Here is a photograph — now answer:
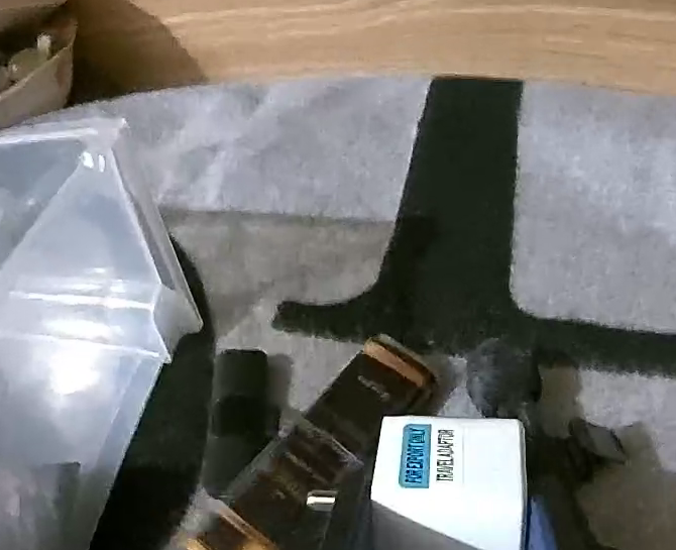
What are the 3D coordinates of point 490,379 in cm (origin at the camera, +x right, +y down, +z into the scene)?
(3.9, 2.7, 15.4)

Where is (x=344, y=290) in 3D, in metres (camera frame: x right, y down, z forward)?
(0.002, 0.005, 0.197)

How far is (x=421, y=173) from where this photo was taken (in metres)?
0.231

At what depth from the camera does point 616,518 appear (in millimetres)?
132

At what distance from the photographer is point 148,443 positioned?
16.8 centimetres

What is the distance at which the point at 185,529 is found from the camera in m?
0.149

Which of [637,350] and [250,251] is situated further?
[250,251]

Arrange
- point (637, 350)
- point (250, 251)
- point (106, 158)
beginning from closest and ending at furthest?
point (106, 158) < point (637, 350) < point (250, 251)

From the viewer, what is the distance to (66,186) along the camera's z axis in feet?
0.435

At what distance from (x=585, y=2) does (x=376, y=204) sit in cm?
15.0

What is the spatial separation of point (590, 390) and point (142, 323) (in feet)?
0.434

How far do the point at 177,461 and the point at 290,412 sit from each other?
35mm

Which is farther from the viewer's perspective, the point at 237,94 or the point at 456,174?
the point at 237,94

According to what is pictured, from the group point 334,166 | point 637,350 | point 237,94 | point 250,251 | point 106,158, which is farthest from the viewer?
point 237,94

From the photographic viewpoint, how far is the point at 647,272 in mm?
184

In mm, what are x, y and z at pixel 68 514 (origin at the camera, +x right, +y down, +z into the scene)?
(-76, 61, 150)

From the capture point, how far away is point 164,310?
0.184 meters

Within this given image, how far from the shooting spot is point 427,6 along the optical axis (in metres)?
0.285

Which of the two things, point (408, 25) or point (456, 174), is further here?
point (408, 25)

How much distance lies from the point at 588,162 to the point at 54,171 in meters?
0.180

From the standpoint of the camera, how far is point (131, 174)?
155 millimetres

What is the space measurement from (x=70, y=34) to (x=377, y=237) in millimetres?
222

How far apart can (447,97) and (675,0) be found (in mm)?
122
